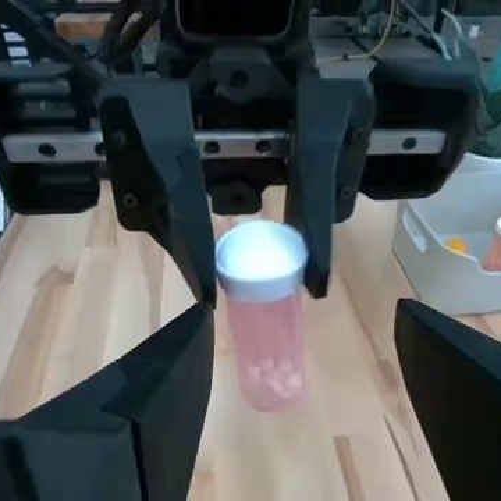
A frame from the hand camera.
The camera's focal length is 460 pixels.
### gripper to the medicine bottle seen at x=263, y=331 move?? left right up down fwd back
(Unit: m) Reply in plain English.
Roughly 0.013 meters to the left, 0.006 meters down and 0.008 meters forward.

